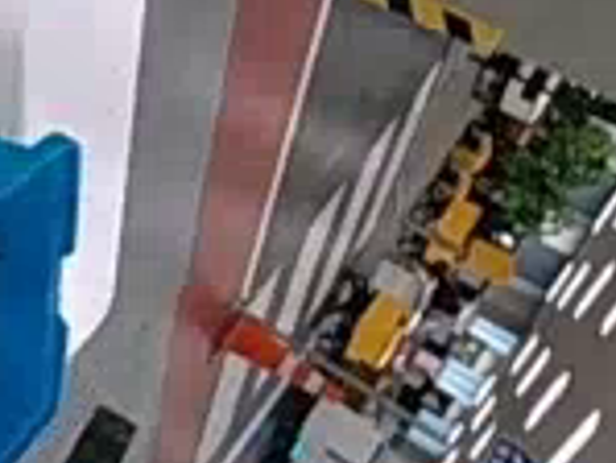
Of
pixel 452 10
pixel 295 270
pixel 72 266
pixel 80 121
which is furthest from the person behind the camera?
pixel 295 270

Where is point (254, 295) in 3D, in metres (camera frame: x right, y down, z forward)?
(-0.319, 0.357, 5.181)

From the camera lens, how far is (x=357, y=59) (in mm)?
4621

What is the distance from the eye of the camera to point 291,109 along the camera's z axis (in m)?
4.09

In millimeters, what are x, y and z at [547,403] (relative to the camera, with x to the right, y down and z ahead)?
(1914, 1393, 8228)

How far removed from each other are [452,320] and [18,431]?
8.55 metres

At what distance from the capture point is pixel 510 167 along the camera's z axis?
9.14 m

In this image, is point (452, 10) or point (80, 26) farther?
point (452, 10)

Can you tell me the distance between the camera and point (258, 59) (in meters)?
3.40

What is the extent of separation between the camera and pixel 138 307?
361.4cm

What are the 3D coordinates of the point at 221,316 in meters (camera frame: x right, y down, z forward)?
(-0.467, 0.442, 4.791)

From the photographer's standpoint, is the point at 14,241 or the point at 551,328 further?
the point at 551,328

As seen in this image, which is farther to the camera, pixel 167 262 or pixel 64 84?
pixel 167 262

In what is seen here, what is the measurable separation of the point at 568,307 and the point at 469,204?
1.24 metres

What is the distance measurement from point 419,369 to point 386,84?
402.0 cm

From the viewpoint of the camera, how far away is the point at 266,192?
14.349ft

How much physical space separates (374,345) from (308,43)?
4434 millimetres

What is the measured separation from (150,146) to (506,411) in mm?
6439

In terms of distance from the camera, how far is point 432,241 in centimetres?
900.9

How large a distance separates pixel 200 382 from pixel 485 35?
3.04 m

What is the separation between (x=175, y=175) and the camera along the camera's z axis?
3.23 metres

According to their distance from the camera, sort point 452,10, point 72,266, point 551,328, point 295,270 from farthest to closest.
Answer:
1. point 551,328
2. point 295,270
3. point 452,10
4. point 72,266

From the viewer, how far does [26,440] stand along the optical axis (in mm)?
667
